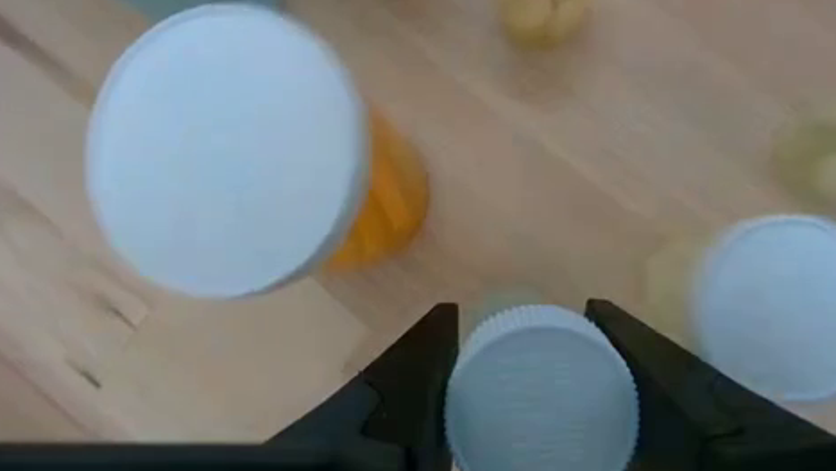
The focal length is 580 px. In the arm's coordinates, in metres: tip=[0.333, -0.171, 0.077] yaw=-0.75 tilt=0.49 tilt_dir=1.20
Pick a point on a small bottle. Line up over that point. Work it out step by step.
Small bottle: at (539, 405)
Spot straight below the gripper: (518, 326)
Error right in the image ≈ 0.005 m
Error up in the image ≈ -0.009 m
Image right, in the arm's axes = (cos(yaw), sin(yaw)) = (cos(-0.75), sin(-0.75)) = (0.732, -0.682)
Image up, in the arm's axes = (-sin(yaw), cos(yaw)) = (0.682, 0.732)
Move = error right * image right + error up * image up = 0.005 * (0.732, -0.682) + (-0.009) * (0.682, 0.732) = (-0.002, -0.010) m
New position = tip + move = (0.333, -0.171) + (-0.002, -0.010) = (0.331, -0.181) m
Length of the move = sqrt((-0.002)^2 + (-0.010)^2) = 0.010 m
Lined up to begin with (within 0.02 m)? 0.010 < 0.02, so yes
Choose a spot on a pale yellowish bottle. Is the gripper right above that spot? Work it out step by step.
Pale yellowish bottle: at (795, 307)
Spot straight below the gripper: (518, 326)
Error right in the image ≈ 0.040 m
Error up in the image ≈ 0.004 m
Image right, in the arm's axes = (cos(yaw), sin(yaw)) = (cos(-0.75), sin(-0.75)) = (0.732, -0.682)
Image up, in the arm's axes = (-sin(yaw), cos(yaw)) = (0.682, 0.732)
Move = error right * image right + error up * image up = 0.040 * (0.732, -0.682) + 0.004 * (0.682, 0.732) = (0.032, -0.024) m
New position = tip + move = (0.333, -0.171) + (0.032, -0.024) = (0.365, -0.195) m
Length of the move = sqrt(0.032^2 + (-0.024)^2) = 0.040 m
Lined up (within 0.02 m)? 0.040 >= 0.02, so no
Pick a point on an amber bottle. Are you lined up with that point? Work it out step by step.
Amber bottle: at (247, 154)
Spot straight below the gripper: (518, 326)
Error right in the image ≈ -0.037 m
Error up in the image ≈ 0.027 m
Image right, in the arm's axes = (cos(yaw), sin(yaw)) = (cos(-0.75), sin(-0.75)) = (0.732, -0.682)
Image up, in the arm's axes = (-sin(yaw), cos(yaw)) = (0.682, 0.732)
Move = error right * image right + error up * image up = -0.037 * (0.732, -0.682) + 0.027 * (0.682, 0.732) = (-0.009, 0.045) m
New position = tip + move = (0.333, -0.171) + (-0.009, 0.045) = (0.324, -0.126) m
Length of the move = sqrt((-0.009)^2 + 0.045^2) = 0.046 m
Lined up (within 0.02 m)? 0.046 >= 0.02, so no
